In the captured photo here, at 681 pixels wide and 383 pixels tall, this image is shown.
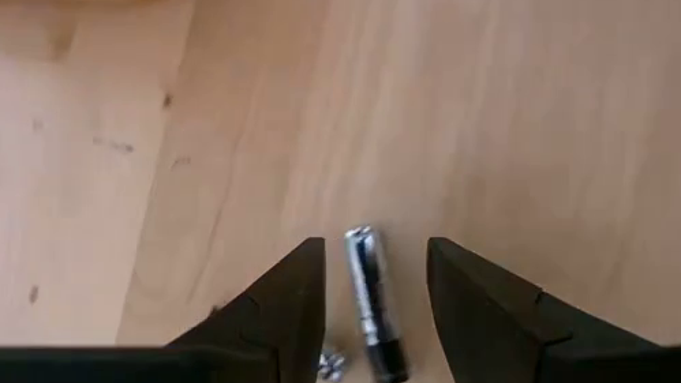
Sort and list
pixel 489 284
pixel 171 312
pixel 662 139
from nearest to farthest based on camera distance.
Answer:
pixel 489 284 → pixel 662 139 → pixel 171 312

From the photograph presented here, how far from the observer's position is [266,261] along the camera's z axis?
13.4cm

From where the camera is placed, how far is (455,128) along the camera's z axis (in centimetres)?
12.5

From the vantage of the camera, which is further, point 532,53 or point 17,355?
point 532,53

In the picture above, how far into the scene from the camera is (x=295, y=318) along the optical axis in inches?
2.95

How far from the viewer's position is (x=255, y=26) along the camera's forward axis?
14.1 cm

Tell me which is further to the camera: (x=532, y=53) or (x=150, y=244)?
(x=150, y=244)

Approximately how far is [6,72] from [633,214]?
0.212 m

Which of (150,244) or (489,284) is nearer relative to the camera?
(489,284)

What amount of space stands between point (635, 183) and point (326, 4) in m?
0.101

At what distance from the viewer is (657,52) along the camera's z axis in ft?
0.379

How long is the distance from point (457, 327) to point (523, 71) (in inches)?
2.95

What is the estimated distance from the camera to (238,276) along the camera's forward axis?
13.6 centimetres

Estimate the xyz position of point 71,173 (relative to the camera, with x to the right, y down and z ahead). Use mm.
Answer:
(-93, -6, 151)

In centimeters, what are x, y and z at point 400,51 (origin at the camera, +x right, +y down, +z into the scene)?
(1.8, -4.2, 13.0)

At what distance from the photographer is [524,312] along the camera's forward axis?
6.9 centimetres

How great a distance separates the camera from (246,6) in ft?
0.465

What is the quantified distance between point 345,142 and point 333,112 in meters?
0.010

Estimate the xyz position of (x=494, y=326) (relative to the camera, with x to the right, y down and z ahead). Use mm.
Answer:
(25, 22, 73)

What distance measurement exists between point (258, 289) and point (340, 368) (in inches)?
2.47

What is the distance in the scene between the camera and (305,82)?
13.6 centimetres

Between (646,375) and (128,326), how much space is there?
0.467 ft

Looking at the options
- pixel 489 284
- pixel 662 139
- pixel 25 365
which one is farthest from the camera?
pixel 662 139
